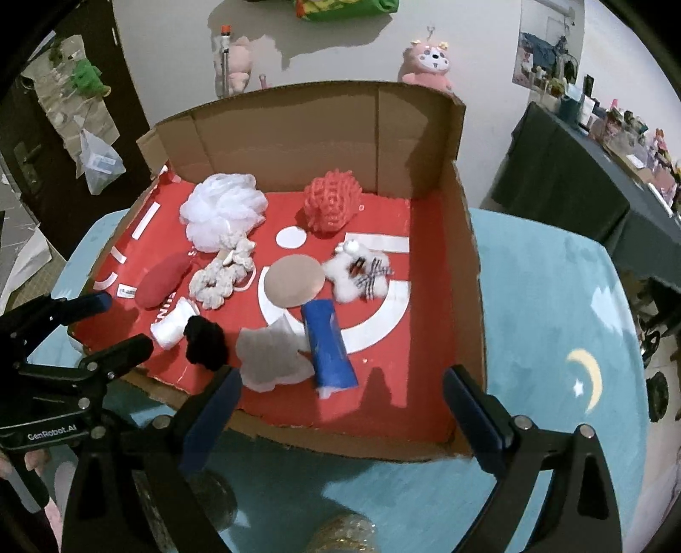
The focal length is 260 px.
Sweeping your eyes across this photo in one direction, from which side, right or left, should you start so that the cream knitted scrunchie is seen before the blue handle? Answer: left
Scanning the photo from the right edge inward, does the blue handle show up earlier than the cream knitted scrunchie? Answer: yes
